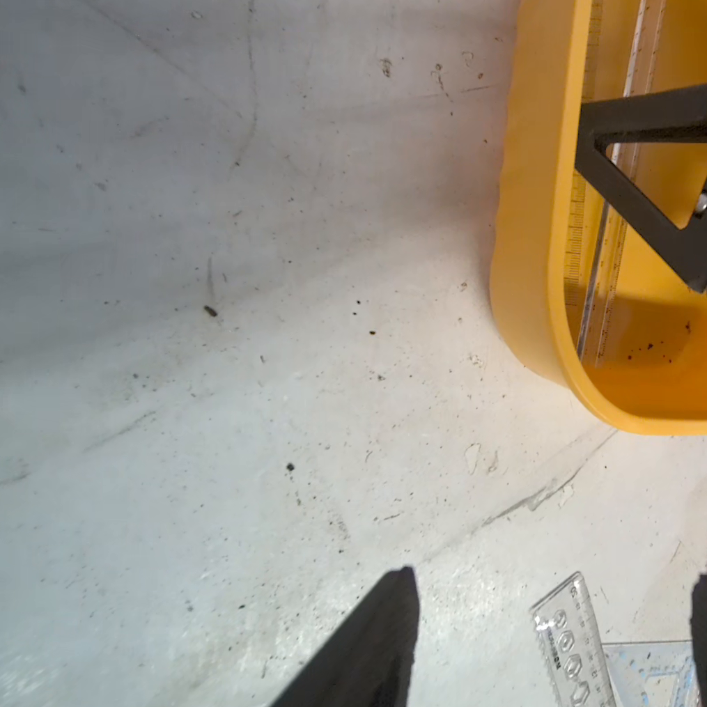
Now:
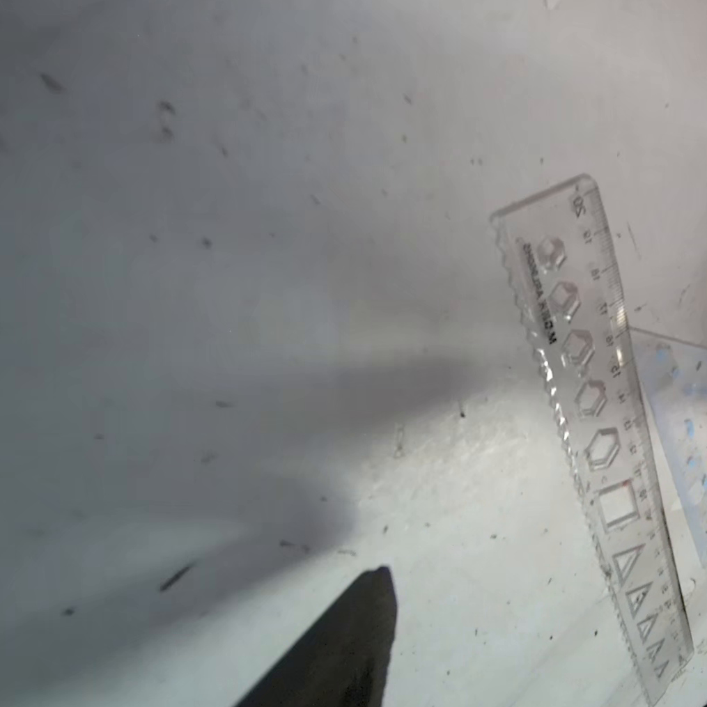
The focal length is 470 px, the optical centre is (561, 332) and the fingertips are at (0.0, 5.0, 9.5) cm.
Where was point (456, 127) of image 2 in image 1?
[516, 575]
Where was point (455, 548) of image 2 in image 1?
out of view
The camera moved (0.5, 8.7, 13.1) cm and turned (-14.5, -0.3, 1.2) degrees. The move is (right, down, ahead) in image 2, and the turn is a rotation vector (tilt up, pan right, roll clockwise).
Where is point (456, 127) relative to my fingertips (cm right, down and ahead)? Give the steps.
Same point in image 1: (516, 575)
Lens distortion: small, but non-square pixels can throw off triangulation
Depth by eye ~ 9.9 cm
Right of the camera ~ -2.2 cm
Down from the camera ~ -4.1 cm
Offset = (right, down, depth) - fingertips = (-2.2, -4.1, 9.9) - (0.0, 5.0, 9.5) = (-2.2, -9.1, 0.4) cm
Would the fingertips close on that exact spot? no
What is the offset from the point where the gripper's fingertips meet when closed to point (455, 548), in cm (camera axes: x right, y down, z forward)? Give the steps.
Same point in image 1: out of view, so can't triangulate
Depth by eye ~ 12.5 cm
Right of the camera ~ -2.8 cm
Down from the camera ~ 5.4 cm
Offset = (right, down, depth) - fingertips = (-2.8, 5.4, 12.5) - (0.0, 5.0, 9.5) = (-2.8, 0.4, 3.0) cm
Would the fingertips close on that exact spot? no
